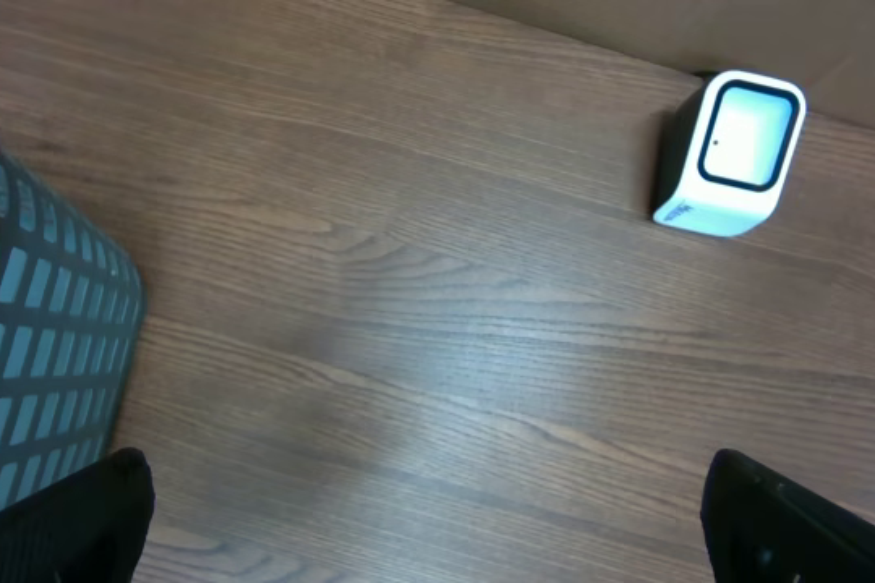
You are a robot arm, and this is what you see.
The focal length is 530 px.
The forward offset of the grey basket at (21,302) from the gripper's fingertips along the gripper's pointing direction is 15.5 cm.
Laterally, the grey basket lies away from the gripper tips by 19.4 cm to the left.
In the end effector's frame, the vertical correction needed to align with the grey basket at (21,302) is 4.3 cm down.
